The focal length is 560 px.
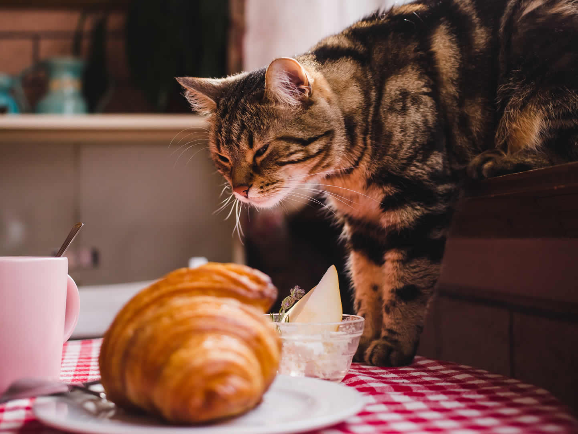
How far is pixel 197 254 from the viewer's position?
2.05 metres

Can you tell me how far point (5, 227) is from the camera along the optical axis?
195cm

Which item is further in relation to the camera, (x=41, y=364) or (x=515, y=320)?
(x=515, y=320)

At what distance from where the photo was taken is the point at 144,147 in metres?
2.00

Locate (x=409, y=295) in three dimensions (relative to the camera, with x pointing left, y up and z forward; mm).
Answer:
(-170, -111, 801)

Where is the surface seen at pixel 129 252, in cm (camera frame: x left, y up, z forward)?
(58, -13, 201)

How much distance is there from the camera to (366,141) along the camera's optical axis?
887 millimetres

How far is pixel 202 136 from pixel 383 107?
988mm

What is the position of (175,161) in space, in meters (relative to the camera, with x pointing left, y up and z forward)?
(0.41, 0.20, 2.01)

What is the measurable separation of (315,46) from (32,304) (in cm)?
78

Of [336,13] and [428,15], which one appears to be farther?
[336,13]

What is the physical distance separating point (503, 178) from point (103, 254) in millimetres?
1600

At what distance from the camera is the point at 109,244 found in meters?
2.00

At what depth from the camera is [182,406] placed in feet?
1.13

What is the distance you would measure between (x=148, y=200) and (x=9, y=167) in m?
0.50

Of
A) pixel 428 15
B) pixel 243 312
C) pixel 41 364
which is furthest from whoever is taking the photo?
pixel 428 15

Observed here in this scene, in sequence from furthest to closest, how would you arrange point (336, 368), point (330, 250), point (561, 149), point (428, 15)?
1. point (330, 250)
2. point (428, 15)
3. point (561, 149)
4. point (336, 368)

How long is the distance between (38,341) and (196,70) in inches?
66.8

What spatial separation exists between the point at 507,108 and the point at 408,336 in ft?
1.24

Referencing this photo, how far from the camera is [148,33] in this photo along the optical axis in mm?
2024

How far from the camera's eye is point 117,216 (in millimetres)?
1999

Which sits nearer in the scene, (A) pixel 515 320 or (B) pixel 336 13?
(A) pixel 515 320

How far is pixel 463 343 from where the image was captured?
1.24 metres
